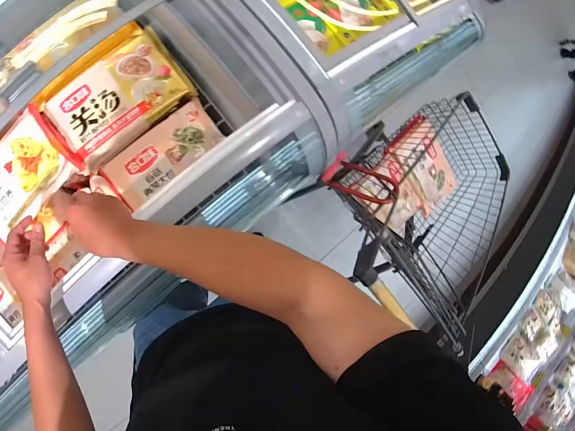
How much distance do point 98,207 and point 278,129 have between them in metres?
0.32

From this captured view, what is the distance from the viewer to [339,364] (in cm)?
25.2

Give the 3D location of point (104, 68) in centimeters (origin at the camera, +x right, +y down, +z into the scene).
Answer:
(-39.8, -35.3, 62.5)

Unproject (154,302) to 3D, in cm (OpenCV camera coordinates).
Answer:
(-27.9, 18.1, 64.6)

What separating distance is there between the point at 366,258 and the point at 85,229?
0.43 m

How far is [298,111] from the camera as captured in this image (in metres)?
0.56

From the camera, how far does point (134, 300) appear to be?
2.122 feet

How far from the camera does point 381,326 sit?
0.875 ft

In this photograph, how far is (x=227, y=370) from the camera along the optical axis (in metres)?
0.33

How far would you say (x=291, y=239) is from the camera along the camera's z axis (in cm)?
158.0

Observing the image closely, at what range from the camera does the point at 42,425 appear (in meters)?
0.28

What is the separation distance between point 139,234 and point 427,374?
0.34m

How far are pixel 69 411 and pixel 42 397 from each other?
0.142 ft

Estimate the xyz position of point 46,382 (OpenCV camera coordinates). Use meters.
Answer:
(-0.305, 0.209, 0.302)

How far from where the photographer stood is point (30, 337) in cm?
32.1

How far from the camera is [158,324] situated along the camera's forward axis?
57.0 centimetres

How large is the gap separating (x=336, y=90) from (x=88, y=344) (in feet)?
2.36
